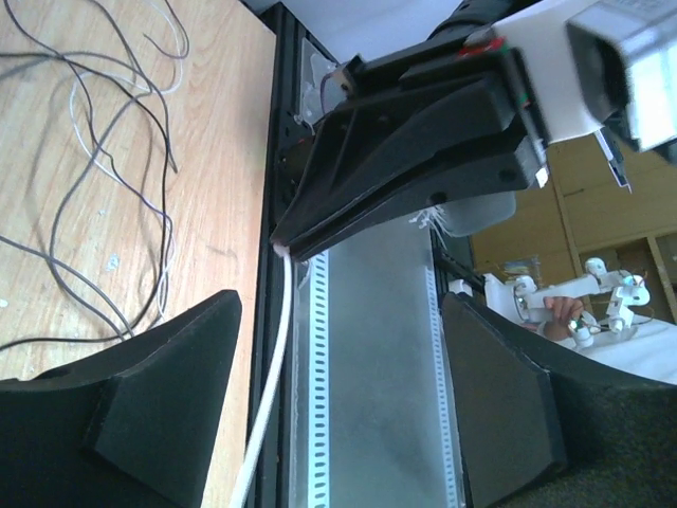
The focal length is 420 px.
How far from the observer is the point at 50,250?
32.5 cm

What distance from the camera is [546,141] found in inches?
7.29

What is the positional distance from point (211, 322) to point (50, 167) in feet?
1.05

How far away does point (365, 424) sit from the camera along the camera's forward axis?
1.967 ft

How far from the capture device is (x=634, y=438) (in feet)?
0.17

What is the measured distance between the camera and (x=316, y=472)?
49.7 cm

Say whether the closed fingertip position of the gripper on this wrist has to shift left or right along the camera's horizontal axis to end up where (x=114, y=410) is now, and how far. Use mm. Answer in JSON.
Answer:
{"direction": "left", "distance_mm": 31}

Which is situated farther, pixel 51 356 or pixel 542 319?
pixel 542 319

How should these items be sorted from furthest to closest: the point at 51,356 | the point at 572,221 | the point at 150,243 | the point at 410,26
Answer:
the point at 572,221 > the point at 410,26 > the point at 150,243 > the point at 51,356

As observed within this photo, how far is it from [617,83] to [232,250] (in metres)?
0.41

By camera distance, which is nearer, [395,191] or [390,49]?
[395,191]

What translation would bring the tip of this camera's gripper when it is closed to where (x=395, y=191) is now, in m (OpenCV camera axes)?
(0.033, -0.048, 0.049)

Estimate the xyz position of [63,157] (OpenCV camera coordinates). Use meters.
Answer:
(-0.239, -0.085, 0.356)

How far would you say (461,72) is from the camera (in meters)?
0.17

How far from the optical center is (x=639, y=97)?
0.13 meters

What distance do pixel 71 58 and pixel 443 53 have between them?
371 millimetres

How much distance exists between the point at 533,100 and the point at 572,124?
0.78 inches

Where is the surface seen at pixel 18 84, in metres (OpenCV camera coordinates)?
(-0.267, -0.142, 0.341)

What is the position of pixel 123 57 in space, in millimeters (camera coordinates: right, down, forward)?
(-225, -205, 427)

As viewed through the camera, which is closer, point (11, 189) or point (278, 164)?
point (11, 189)

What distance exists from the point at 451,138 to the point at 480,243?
13.132 feet

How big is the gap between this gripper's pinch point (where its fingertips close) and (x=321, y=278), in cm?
44.9

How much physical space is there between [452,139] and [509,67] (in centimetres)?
3.4

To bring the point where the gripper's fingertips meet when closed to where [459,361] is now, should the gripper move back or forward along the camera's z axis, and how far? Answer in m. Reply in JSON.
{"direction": "back", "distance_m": 0.023}

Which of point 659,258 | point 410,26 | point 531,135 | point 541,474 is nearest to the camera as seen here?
point 541,474

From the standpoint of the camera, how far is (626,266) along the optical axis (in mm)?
3185

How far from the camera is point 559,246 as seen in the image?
3483mm
